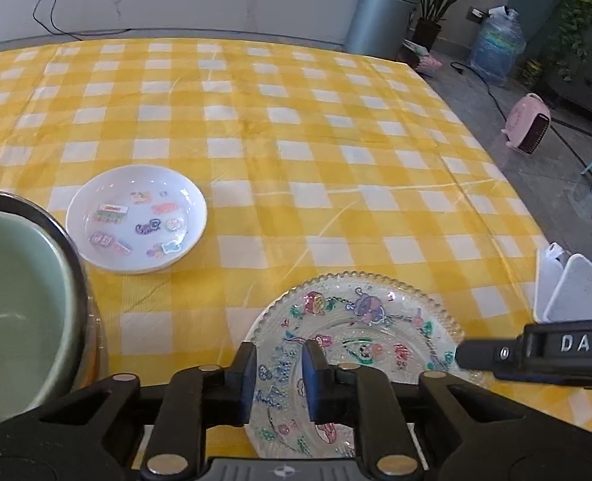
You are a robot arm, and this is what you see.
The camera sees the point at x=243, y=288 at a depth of 24.6 cm.
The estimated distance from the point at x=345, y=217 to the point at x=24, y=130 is 30.7 cm.
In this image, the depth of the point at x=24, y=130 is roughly 29.4 cm.
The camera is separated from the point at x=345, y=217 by 31.2 cm.
